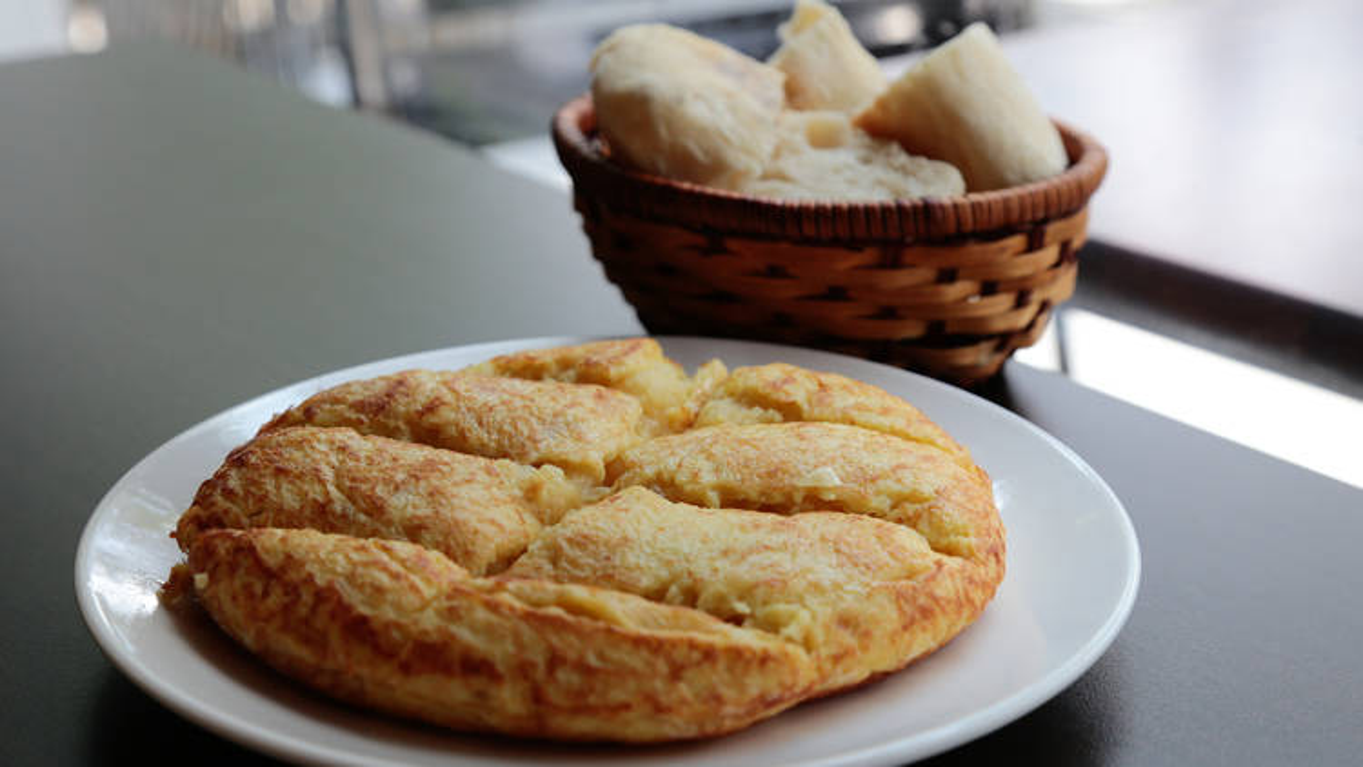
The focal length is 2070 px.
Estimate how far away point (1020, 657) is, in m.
0.562
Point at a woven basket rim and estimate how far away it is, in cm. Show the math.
Position in the image: (820, 215)
Endpoints: (575, 182), (1082, 204)
Span in the image = √((1082 − 575)² + (204 − 182)²) = 507 px
Actual span ≈ 17.4 cm
Distance = focal length × actual span / span in the image = 2070 × 17.4 / 507 = 71.0 cm
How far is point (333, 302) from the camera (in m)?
0.891
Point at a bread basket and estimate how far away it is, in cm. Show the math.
Position in the image: (836, 260)
Endpoints: (586, 228), (1071, 282)
Span in the image = √((1071 − 586)² + (282 − 228)²) = 488 px
Actual span ≈ 17.1 cm
Distance = focal length × actual span / span in the image = 2070 × 17.1 / 488 = 72.5 cm
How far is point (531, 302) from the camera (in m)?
0.888
